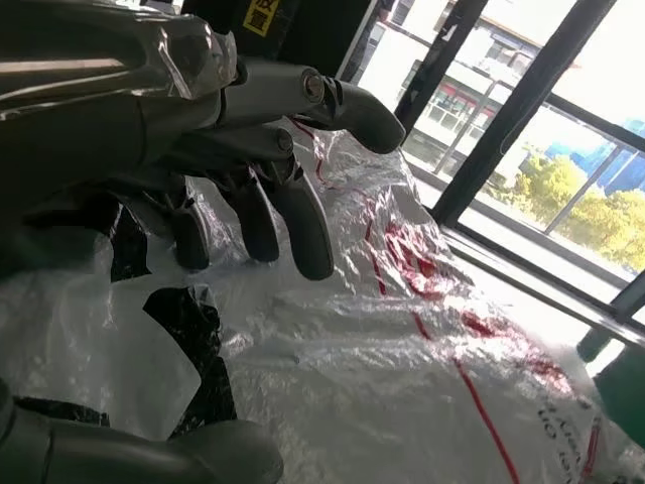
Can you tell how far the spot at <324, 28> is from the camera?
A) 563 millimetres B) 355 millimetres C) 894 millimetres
B

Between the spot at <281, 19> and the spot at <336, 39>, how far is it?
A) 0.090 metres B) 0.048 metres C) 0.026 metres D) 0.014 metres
B

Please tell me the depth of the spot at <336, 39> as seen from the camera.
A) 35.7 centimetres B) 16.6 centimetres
A

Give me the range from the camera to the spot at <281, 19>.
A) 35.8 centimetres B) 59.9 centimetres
A

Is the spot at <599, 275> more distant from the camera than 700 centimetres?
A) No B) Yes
A

